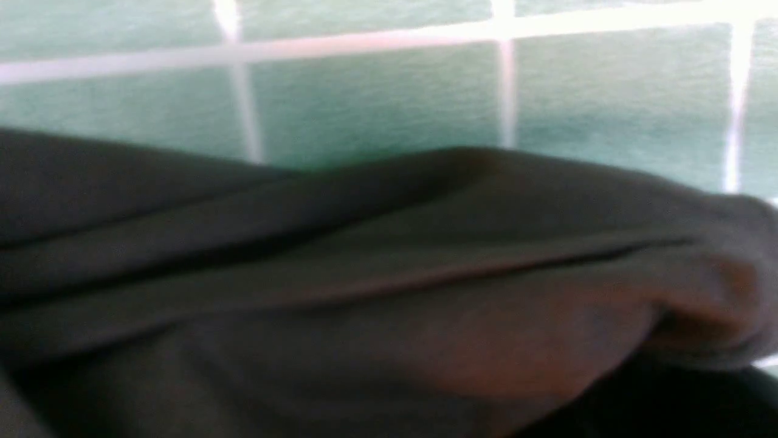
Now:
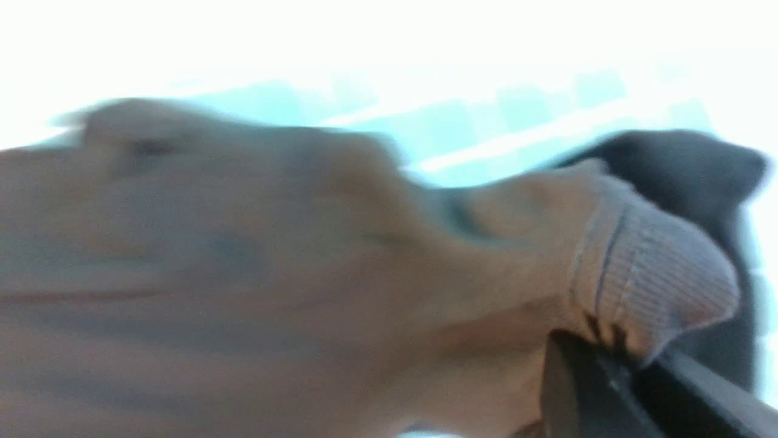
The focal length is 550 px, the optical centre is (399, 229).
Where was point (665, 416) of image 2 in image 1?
on the gripper
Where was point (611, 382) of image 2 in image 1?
on the gripper
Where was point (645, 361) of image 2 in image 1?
on the gripper
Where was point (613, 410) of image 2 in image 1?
on the gripper
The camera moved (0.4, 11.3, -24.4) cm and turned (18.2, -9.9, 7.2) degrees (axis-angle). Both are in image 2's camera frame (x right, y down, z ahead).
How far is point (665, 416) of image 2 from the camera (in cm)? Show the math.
In image 1: it moves with the camera, so can't triangulate
Estimated depth ~ 8.3 cm
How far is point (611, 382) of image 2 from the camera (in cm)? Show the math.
In image 1: it moves with the camera, so can't triangulate
Estimated depth ~ 9.0 cm
